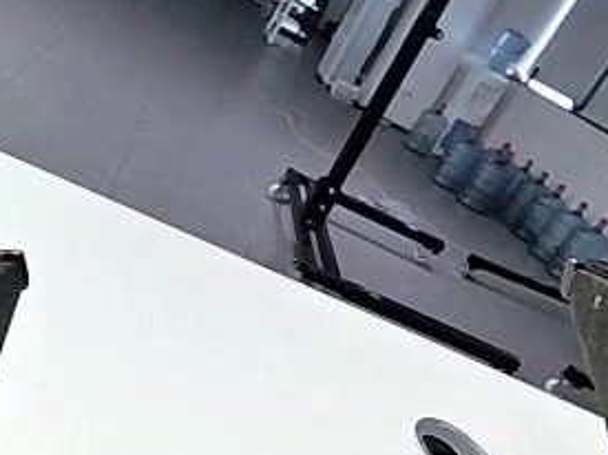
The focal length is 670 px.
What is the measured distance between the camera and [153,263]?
407 mm

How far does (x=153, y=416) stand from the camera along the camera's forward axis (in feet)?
0.975

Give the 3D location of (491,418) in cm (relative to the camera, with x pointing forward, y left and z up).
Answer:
(46.3, -13.0, -13.2)

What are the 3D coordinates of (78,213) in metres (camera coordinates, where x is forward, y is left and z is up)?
(0.412, 0.138, 0.009)

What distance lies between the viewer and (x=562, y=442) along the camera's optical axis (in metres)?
0.485

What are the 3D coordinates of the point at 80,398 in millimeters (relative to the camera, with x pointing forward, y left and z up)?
(284, 94, -72)

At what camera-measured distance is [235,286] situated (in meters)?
0.433

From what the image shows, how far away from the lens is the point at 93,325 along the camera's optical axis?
329 millimetres

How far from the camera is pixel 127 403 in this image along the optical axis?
297mm

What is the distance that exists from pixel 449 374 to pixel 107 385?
10.66 inches

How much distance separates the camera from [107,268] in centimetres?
37.6

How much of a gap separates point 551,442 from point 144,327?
30.6cm

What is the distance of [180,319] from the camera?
0.372 metres

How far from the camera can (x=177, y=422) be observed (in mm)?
302
